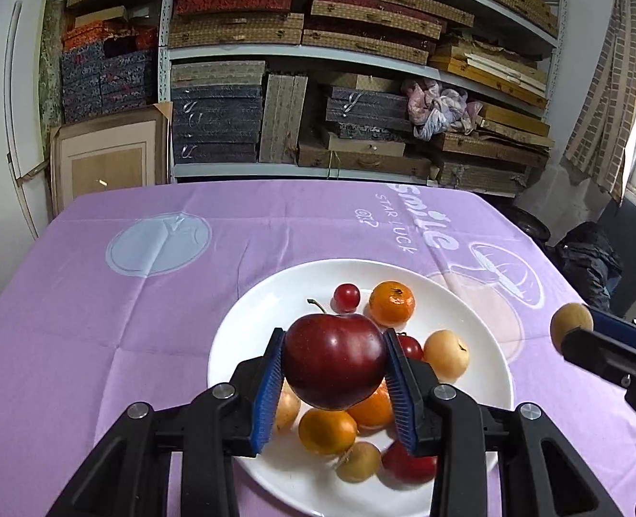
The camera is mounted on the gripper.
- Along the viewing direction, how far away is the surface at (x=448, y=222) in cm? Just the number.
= 50.7
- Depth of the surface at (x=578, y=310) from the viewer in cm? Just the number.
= 10.2
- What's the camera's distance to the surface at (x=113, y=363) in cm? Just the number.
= 22.2
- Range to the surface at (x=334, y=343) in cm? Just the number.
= 9.8
